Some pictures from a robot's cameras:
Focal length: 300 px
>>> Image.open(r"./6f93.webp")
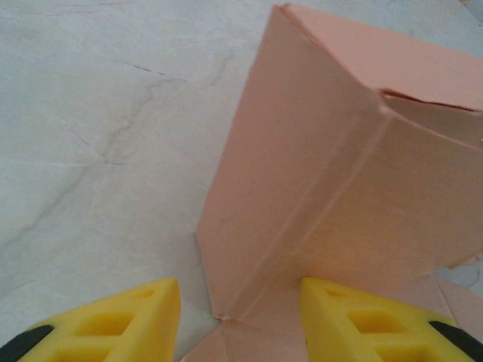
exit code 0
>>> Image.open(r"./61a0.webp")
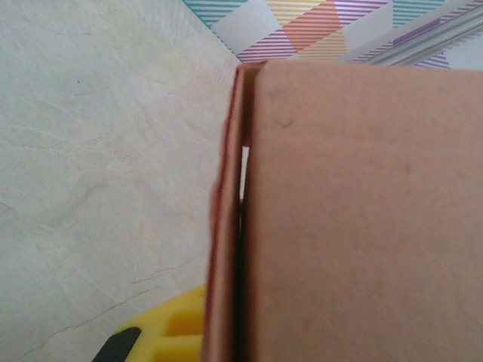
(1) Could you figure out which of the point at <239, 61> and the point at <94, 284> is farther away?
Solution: The point at <239, 61>
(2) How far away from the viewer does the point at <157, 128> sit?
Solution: 22.4 cm
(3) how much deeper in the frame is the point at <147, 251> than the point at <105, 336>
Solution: 4.0 cm
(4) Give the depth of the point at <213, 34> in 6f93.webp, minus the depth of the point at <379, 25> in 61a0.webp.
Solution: -32.6 cm
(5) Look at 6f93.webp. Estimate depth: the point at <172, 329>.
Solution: 8.6 cm
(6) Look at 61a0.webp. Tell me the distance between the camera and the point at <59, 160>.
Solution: 14.4 cm
